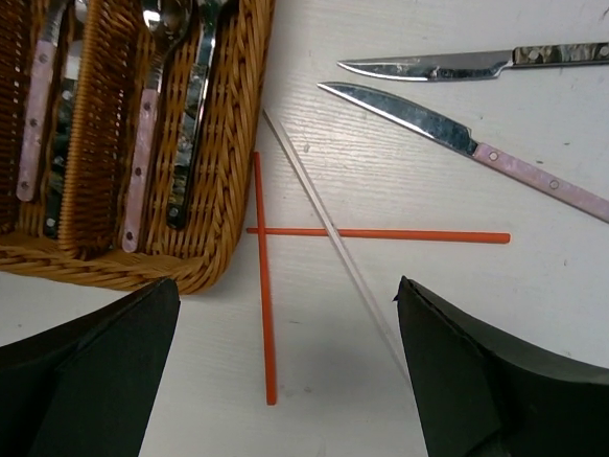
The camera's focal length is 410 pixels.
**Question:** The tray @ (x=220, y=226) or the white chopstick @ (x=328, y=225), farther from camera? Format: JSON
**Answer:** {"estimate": "white chopstick"}

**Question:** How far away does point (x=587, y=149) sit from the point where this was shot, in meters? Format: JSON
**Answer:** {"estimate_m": 0.285}

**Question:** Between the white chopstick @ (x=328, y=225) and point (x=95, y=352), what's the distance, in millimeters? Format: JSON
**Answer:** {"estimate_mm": 215}

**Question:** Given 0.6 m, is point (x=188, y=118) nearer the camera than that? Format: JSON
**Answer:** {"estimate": true}

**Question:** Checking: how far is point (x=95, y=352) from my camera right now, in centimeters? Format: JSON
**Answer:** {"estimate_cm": 9.0}

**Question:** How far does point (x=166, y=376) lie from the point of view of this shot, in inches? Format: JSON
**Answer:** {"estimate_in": 12.3}

